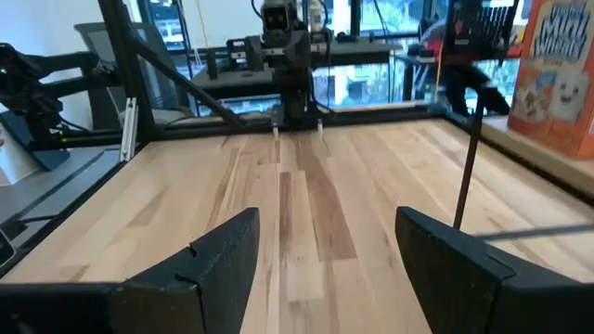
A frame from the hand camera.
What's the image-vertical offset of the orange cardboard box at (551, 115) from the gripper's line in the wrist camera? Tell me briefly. Roughly 1.6 centimeters up.
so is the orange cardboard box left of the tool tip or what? no
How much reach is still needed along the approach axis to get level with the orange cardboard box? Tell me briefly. That'd be 11.6 centimeters.
